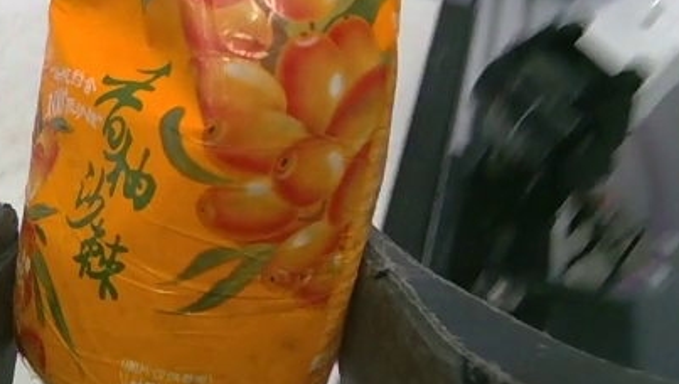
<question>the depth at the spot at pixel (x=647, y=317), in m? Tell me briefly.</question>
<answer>Maybe 0.533 metres.</answer>
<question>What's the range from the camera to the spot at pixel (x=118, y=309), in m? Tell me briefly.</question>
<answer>Around 0.098 metres.</answer>
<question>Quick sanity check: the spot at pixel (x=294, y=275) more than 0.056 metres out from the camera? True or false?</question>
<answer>true</answer>
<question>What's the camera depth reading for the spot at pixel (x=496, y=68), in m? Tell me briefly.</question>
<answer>0.470 metres from the camera.</answer>
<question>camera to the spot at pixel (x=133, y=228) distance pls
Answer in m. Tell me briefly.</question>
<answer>0.095 metres.</answer>
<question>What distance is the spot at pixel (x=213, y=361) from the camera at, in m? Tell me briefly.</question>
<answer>Maybe 0.102 metres.</answer>
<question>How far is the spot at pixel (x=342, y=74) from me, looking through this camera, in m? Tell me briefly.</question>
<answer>Depth: 0.094 metres.</answer>
